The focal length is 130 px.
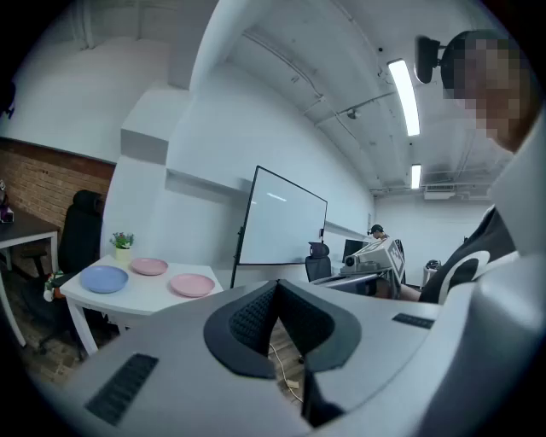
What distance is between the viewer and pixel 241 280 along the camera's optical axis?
4.516 ft

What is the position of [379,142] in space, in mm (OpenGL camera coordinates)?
(2091, 1537, -1962)

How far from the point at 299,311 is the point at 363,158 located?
345.2 cm

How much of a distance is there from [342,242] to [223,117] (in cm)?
298.3

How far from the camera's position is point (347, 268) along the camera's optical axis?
0.211 meters

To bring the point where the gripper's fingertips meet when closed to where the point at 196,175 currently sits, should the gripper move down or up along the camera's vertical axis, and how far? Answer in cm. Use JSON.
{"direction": "up", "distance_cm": 41.2}

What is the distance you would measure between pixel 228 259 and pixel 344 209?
240.5 cm

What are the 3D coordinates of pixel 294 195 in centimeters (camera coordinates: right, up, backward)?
(21.6, 26.0, -143.0)

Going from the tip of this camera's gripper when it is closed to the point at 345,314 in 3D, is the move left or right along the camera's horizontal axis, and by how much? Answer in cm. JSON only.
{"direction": "right", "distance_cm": 2.9}

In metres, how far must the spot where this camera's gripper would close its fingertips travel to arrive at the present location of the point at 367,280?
0.130

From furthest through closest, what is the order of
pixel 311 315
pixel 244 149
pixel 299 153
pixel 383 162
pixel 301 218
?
pixel 383 162 > pixel 299 153 > pixel 301 218 > pixel 244 149 > pixel 311 315

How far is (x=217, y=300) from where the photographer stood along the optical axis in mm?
66

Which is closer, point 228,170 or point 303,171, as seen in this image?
point 228,170

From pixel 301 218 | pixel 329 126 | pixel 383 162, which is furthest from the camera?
pixel 383 162

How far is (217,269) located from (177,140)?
4.120 feet

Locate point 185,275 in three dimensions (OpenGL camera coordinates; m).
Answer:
(-0.554, -0.353, -0.660)

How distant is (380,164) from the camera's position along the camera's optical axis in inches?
101.35

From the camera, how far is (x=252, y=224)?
3.689 feet

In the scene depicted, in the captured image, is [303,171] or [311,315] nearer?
[311,315]

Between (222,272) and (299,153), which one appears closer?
(222,272)

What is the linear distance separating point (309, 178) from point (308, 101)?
1.234 m

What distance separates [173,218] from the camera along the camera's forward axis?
973 millimetres

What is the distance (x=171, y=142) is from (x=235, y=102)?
87.1 centimetres

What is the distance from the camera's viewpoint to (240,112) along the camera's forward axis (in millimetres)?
1152

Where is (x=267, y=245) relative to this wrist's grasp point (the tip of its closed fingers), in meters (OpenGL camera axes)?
(-0.086, -0.210, -1.107)

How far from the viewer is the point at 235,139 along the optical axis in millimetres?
1147

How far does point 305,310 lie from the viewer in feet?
0.237
